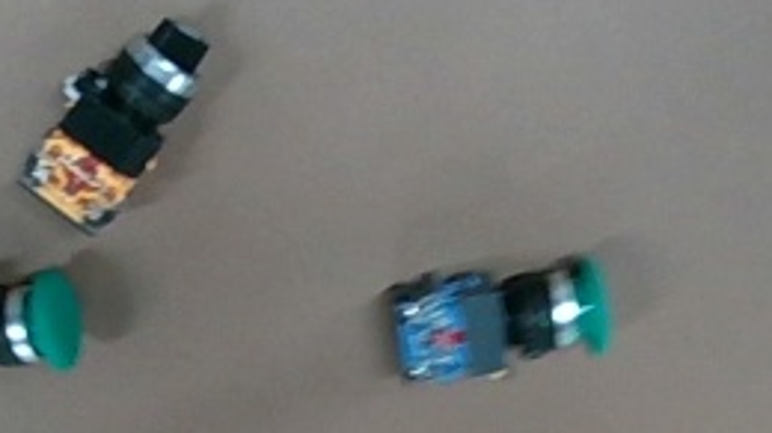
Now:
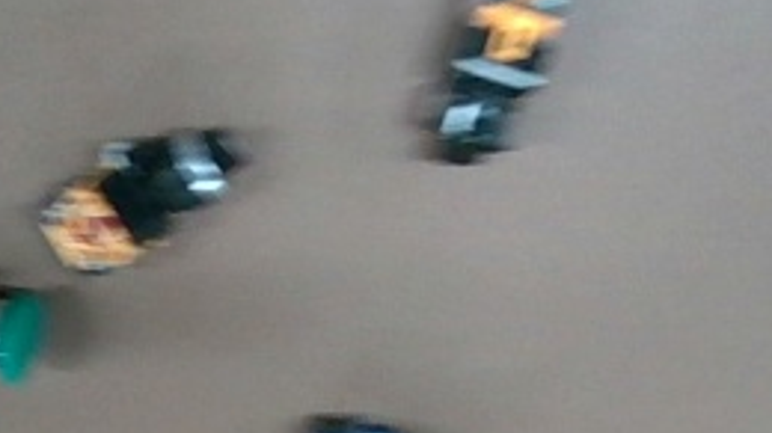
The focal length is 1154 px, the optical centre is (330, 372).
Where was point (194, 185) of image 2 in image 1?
[172, 85]
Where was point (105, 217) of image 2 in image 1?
[91, 157]
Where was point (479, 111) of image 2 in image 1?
out of view
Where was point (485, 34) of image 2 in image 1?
out of view
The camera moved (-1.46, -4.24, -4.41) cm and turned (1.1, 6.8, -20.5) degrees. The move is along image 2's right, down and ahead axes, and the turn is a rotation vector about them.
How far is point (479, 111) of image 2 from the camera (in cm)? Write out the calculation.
In image 1: out of view, so can't triangulate
Depth ≈ 41.4 cm
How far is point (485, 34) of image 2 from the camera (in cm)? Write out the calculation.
In image 1: out of view, so can't triangulate
Depth ≈ 40.0 cm
